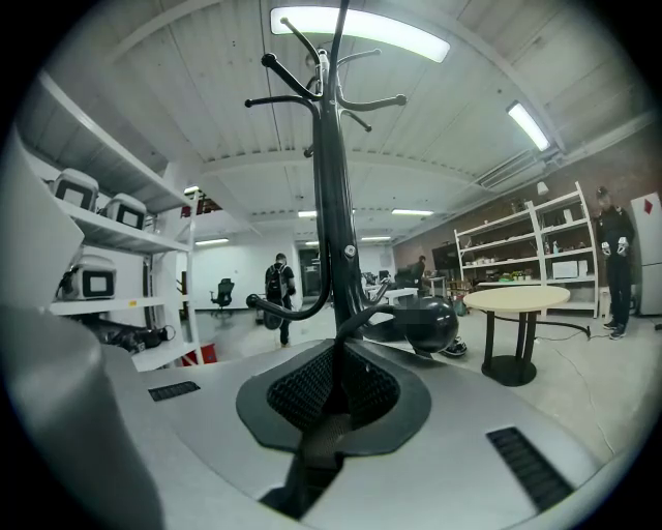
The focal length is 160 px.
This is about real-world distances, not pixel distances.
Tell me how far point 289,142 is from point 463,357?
3.39m

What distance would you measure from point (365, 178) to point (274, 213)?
7.946 feet

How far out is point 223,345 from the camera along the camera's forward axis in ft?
7.74

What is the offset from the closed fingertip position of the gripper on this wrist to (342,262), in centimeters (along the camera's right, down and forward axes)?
(1.4, -5.4, 4.7)

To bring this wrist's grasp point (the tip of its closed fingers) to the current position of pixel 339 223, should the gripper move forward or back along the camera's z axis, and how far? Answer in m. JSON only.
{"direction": "forward", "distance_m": 0.052}

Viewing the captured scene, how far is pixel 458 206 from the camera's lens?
142.06 inches

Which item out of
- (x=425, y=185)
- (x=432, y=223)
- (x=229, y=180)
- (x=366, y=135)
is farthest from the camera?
(x=432, y=223)

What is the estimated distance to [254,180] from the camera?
2.40m

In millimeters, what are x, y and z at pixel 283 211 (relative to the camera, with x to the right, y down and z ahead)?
(-1328, -1332, 3789)

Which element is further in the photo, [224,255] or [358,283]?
[224,255]

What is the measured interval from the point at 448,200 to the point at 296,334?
15.912 feet

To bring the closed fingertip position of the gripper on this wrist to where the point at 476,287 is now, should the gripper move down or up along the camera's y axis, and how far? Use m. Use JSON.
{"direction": "down", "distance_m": 0.478}

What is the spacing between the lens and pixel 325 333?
9.912ft

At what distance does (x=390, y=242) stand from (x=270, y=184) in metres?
3.73

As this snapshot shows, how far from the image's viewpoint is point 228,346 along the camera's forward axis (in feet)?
7.69

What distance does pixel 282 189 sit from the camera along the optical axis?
9.298 ft

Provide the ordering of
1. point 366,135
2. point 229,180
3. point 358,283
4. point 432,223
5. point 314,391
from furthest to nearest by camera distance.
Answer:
point 432,223
point 229,180
point 366,135
point 358,283
point 314,391

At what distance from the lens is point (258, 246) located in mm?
4460

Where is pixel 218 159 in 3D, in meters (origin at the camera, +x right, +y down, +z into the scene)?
(-1.697, -1.505, 1.705)

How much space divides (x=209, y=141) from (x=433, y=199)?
14.888ft

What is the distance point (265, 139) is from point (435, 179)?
10.007 feet

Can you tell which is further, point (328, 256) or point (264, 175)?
point (264, 175)

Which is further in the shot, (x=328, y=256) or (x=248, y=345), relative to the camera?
(x=248, y=345)

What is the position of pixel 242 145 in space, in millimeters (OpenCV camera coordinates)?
(-1237, -1569, 1600)

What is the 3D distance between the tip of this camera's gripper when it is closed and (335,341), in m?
0.01

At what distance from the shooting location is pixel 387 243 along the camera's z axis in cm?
471.7

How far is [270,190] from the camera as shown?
280.2cm
